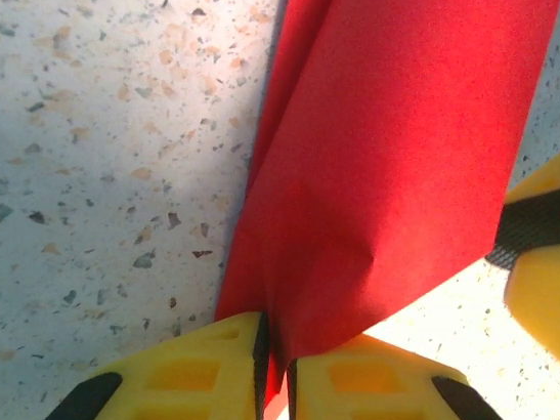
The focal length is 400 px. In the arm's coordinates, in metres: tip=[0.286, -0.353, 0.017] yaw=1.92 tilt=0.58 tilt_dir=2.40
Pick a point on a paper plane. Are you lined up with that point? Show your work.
Paper plane: pixel (393, 125)
Where the gripper would land: (264, 320)
Offset right in the image ~ 0.010 m
Offset up in the image ~ 0.048 m
Image right, in the arm's axes = (cos(yaw), sin(yaw)) = (cos(1.92), sin(1.92)) = (-0.342, 0.940)
Image up, in the arm's axes = (-sin(yaw), cos(yaw)) = (-0.940, -0.342)
Move = offset right * image right + offset up * image up = 0.010 * (-0.342, 0.940) + 0.048 * (-0.940, -0.342) = (-0.049, -0.007) m
Target = tip + move = (0.286, -0.353) + (-0.049, -0.007) = (0.237, -0.360) m
Distance to move = sqrt((-0.049)**2 + (-0.007)**2) = 0.049 m
Lined up (within 0.02 m)? 0.049 >= 0.02, so no
